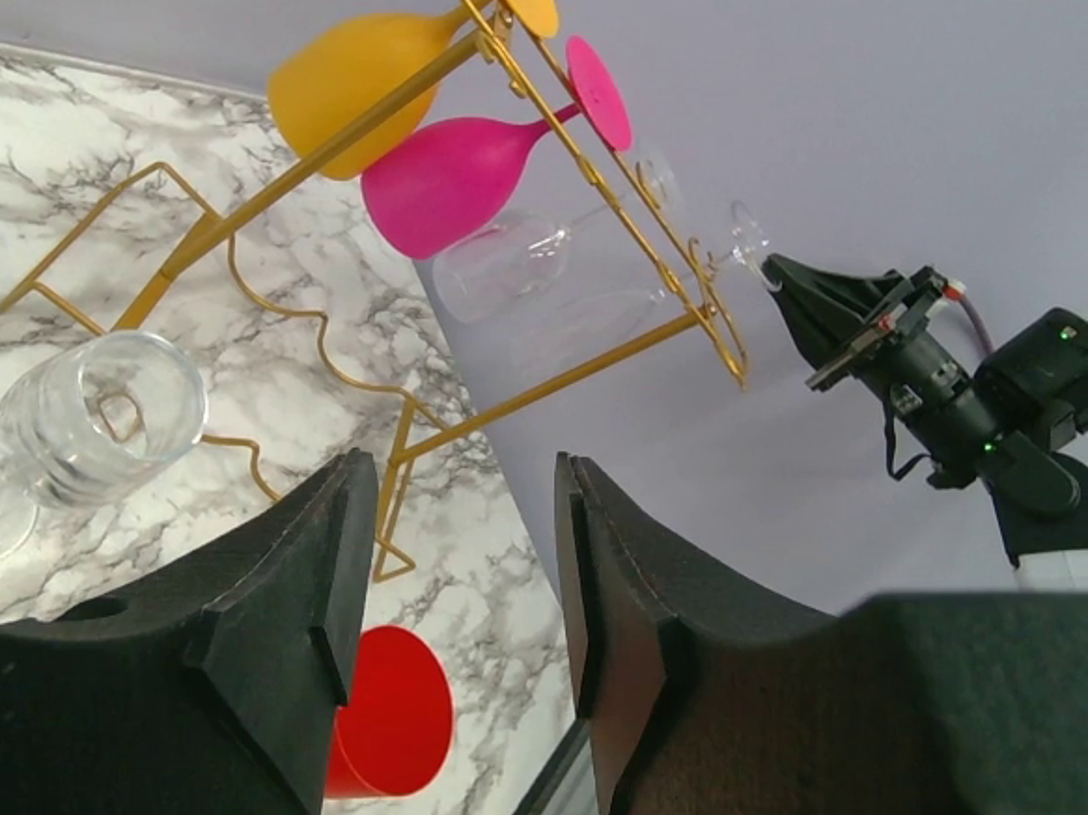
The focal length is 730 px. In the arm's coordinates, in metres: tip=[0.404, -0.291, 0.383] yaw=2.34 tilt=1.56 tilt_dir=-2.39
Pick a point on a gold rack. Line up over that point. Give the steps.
Gold rack: at (215, 230)
Where the gripper would land: left of the image
Error right in the image ≈ 0.030 m
Error up in the image ≈ 0.290 m
Image right, in the arm's axes = (cos(yaw), sin(yaw)) = (cos(2.34), sin(2.34)) = (-0.696, 0.718)
Image up, in the arm's axes = (-sin(yaw), cos(yaw)) = (-0.718, -0.696)
Move = error right × image right + error up × image up = 0.030 × (-0.696, 0.718) + 0.290 × (-0.718, -0.696) = (-0.229, -0.180) m
New position = tip + move = (0.404, -0.291) + (-0.229, -0.180) = (0.175, -0.471) m
Distance to move = √((-0.229)² + (-0.180)²) = 0.291 m
Lined up before moving (within 0.02 m)? 0.291 ≥ 0.02, so no
